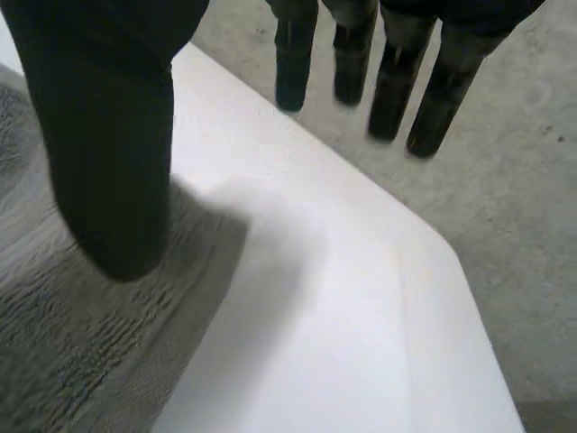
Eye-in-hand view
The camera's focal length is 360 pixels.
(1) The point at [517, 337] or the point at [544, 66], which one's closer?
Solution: The point at [544, 66].
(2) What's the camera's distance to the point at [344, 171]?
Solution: 52.7 centimetres.
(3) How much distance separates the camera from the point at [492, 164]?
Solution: 52.9 centimetres.
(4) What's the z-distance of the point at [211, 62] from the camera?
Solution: 53.7 centimetres.
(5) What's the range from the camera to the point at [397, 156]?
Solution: 55.6 centimetres.
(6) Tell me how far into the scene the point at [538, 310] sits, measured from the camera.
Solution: 60.8 centimetres.
